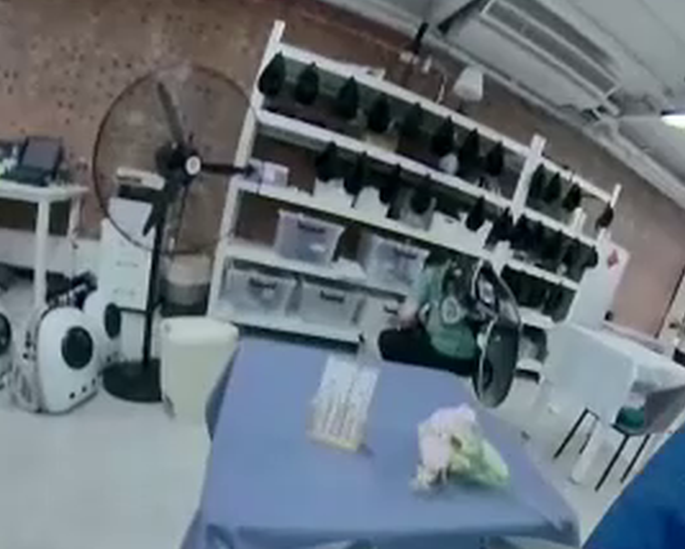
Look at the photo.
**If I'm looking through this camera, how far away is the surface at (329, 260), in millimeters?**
2710 millimeters.

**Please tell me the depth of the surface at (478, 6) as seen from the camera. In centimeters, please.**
244.0 centimeters.

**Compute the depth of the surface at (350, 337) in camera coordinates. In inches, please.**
107.5 inches.

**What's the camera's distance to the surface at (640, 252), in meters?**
3.866 meters.

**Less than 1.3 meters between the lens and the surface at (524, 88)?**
No.

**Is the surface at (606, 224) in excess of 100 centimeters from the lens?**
Yes.

